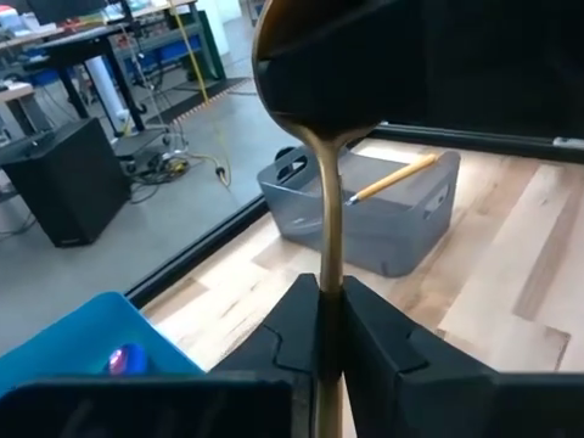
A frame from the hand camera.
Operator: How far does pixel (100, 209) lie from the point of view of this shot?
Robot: 242 centimeters
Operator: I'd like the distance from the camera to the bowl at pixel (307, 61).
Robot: 9 centimeters
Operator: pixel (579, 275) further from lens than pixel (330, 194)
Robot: yes
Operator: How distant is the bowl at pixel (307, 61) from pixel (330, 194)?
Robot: 3 centimeters
